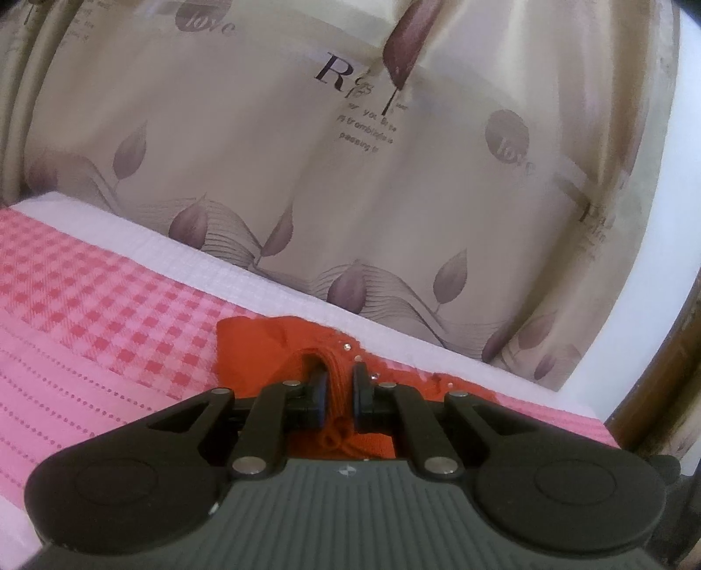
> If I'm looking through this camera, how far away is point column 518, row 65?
The distance from the camera to point column 518, row 65 is 338 mm.
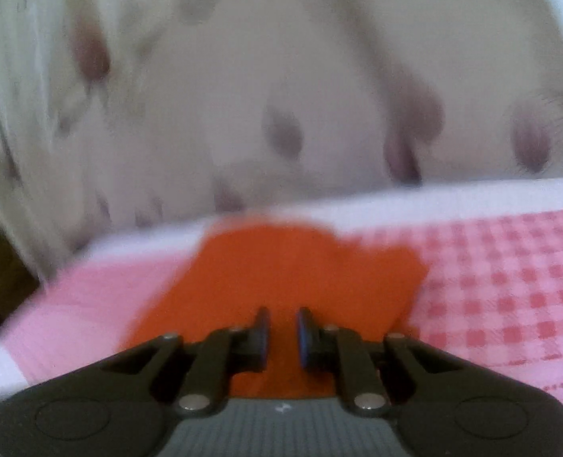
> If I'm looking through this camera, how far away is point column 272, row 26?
The distance from the camera to point column 272, row 26 is 285 mm.
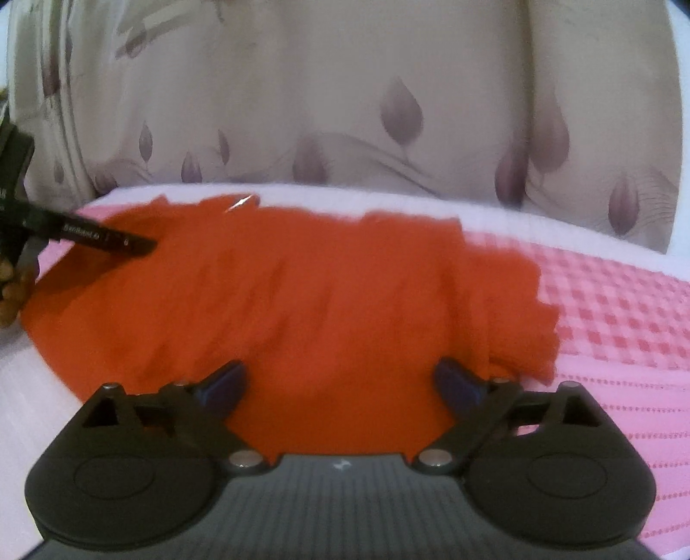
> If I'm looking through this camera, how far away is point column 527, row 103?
The distance from the camera to point column 527, row 103 is 264 mm.
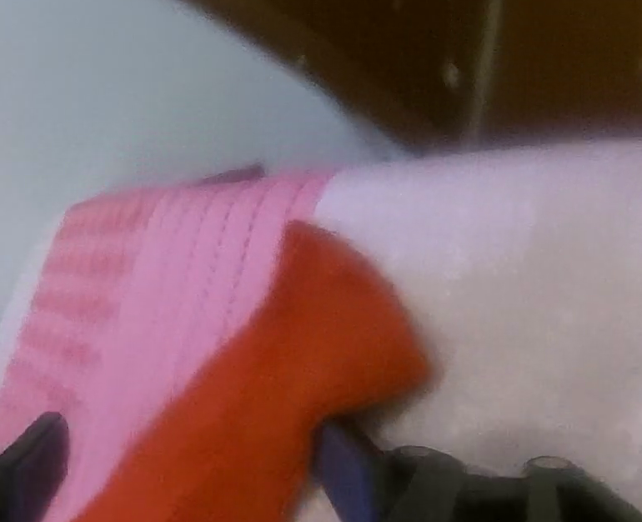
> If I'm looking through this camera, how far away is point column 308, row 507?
The distance from the camera to point column 308, row 507 is 153 mm.
